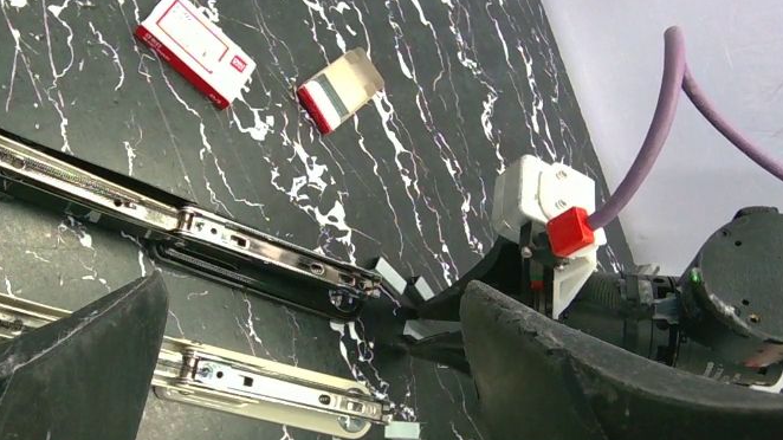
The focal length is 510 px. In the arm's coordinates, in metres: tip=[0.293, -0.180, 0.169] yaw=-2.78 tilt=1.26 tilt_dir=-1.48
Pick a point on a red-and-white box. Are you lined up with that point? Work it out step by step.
Red-and-white box: pixel (178, 33)
Spot straight below the gripper: (123, 326)
Gap right in the image ≈ 0.009 m
Gap up in the image ≈ 0.173 m
Image right, in the arm's axes = (cos(yaw), sin(yaw)) = (cos(-2.78), sin(-2.78)) = (-0.935, -0.354)
Image up, in the arm's axes = (-sin(yaw), cos(yaw)) = (0.354, -0.935)
Move = gap right × image right + gap up × image up = 0.009 × (-0.935, -0.354) + 0.173 × (0.354, -0.935) = (0.053, -0.165) m
Goal = tip + move = (0.293, -0.180) + (0.053, -0.165) = (0.346, -0.345) m
Length of the move = √(0.053² + (-0.165)²) = 0.173 m
Lined up (within 0.02 m)? 0.173 ≥ 0.02, so no
